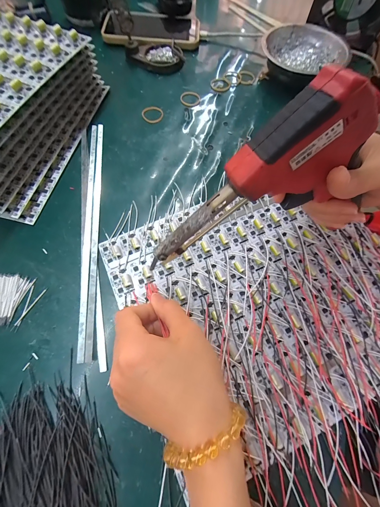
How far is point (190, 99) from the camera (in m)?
0.327
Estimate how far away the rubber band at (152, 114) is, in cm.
31.7
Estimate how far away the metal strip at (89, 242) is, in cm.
25.0
